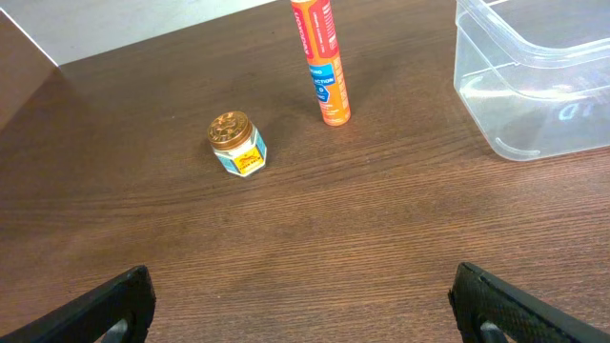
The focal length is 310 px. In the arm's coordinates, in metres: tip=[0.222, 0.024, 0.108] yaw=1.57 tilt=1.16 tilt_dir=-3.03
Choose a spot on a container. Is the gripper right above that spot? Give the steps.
Container: pixel (534, 90)
Going straight down, the gripper lands: below the image
Gap right in the image ≈ 0.127 m
Gap up in the image ≈ 0.118 m
Image right, in the arm's axes = (cos(yaw), sin(yaw)) = (cos(1.57), sin(1.57)) = (0.001, 1.000)
Image up, in the arm's axes = (-sin(yaw), cos(yaw)) = (-1.000, 0.001)
Move = gap right × image right + gap up × image up = 0.127 × (0.001, 1.000) + 0.118 × (-1.000, 0.001) = (-0.118, 0.127) m
New position = tip + move = (0.222, 0.024) + (-0.118, 0.127) = (0.104, 0.151) m
Length of the move = √((-0.118)² + 0.127²) = 0.173 m
Lined up (within 0.02 m)? 0.173 ≥ 0.02, so no
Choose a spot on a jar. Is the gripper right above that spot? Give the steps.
Jar: pixel (236, 143)
Going straight down, the gripper lands: below the image
Gap right in the image ≈ -0.080 m
Gap up in the image ≈ 0.151 m
Image right, in the arm's axes = (cos(yaw), sin(yaw)) = (cos(1.57), sin(1.57)) = (0.001, 1.000)
Image up, in the arm's axes = (-sin(yaw), cos(yaw)) = (-1.000, 0.001)
Move = gap right × image right + gap up × image up = -0.080 × (0.001, 1.000) + 0.151 × (-1.000, 0.001) = (-0.151, -0.080) m
New position = tip + move = (0.222, 0.024) + (-0.151, -0.080) = (0.071, -0.056) m
Length of the move = √((-0.151)² + (-0.080)²) = 0.171 m
Lined up (within 0.02 m)? 0.171 ≥ 0.02, so no
